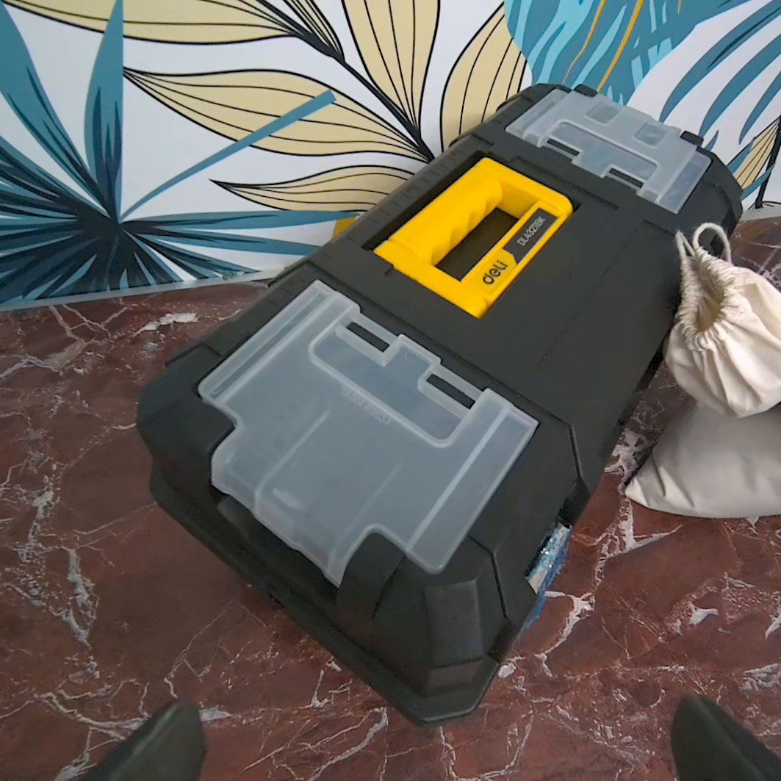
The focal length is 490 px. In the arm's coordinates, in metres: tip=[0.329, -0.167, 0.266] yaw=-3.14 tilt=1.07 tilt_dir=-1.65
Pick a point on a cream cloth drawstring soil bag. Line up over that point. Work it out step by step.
Cream cloth drawstring soil bag: pixel (746, 358)
Spot straight below the gripper: (379, 772)
Gap right in the image ≈ 0.173 m
Gap up in the image ≈ 0.167 m
Image right, in the arm's axes = (cos(yaw), sin(yaw)) = (cos(-3.14), sin(-3.14)) = (-1.000, -0.002)
Image up, in the arm's axes = (-sin(yaw), cos(yaw)) = (0.002, -1.000)
Move = gap right × image right + gap up × image up = 0.173 × (-1.000, -0.002) + 0.167 × (0.002, -1.000) = (-0.173, -0.167) m
Target = tip + move = (0.329, -0.167) + (-0.173, -0.167) = (0.156, -0.334) m
Distance to move = √((-0.173)² + (-0.167)²) = 0.240 m
Lined up to begin with (within 0.02 m)? 0.240 ≥ 0.02, so no
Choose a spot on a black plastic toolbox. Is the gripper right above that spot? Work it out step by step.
Black plastic toolbox: pixel (419, 457)
Spot straight below the gripper: (379, 772)
Gap right in the image ≈ 0.002 m
Gap up in the image ≈ 0.098 m
Image right, in the arm's axes = (cos(yaw), sin(yaw)) = (cos(-3.14), sin(-3.14)) = (-1.000, -0.002)
Image up, in the arm's axes = (-sin(yaw), cos(yaw)) = (0.002, -1.000)
Move = gap right × image right + gap up × image up = 0.002 × (-1.000, -0.002) + 0.098 × (0.002, -1.000) = (-0.002, -0.098) m
Target = tip + move = (0.329, -0.167) + (-0.002, -0.098) = (0.327, -0.265) m
Distance to move = √((-0.002)² + (-0.098)²) = 0.098 m
Lined up (within 0.02 m)? 0.098 ≥ 0.02, so no
